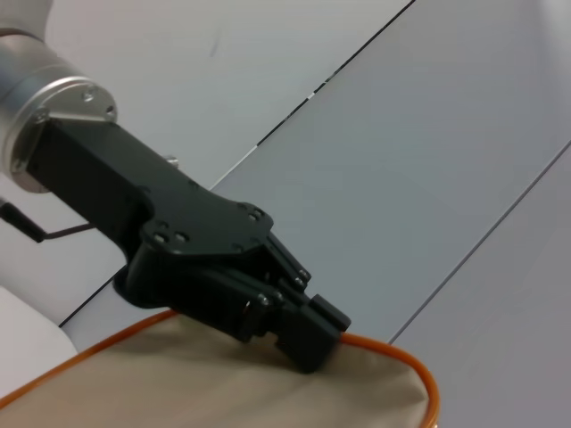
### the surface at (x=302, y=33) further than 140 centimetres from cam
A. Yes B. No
B

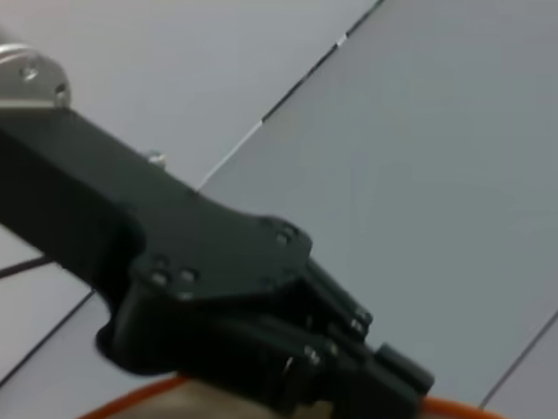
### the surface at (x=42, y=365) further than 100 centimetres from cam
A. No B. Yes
A

